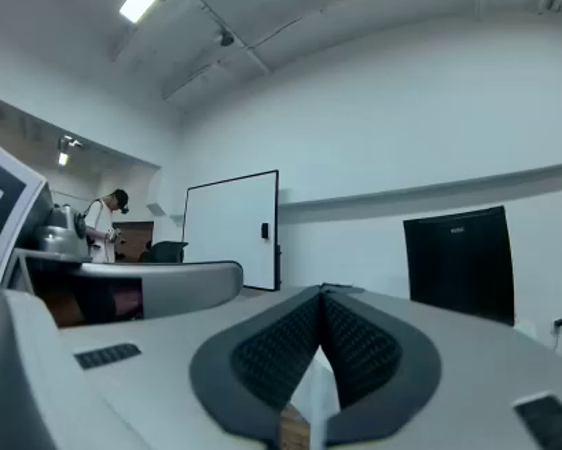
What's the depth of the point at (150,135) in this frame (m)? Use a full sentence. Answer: The distance between the lens and the point at (150,135) is 2.575 m.
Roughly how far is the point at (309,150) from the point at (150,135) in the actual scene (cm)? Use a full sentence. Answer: The vector from the point at (309,150) to the point at (150,135) has a length of 238.9 cm.
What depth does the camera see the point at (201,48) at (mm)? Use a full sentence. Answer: The range from the camera to the point at (201,48) is 1930 mm.
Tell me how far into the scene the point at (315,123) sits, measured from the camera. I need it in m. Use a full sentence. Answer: Looking through the camera, the point at (315,123) is about 1.571 m away.
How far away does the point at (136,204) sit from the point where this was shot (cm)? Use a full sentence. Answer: The estimated depth of the point at (136,204) from the camera is 350.1 cm.
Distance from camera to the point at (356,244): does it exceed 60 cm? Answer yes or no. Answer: Yes.
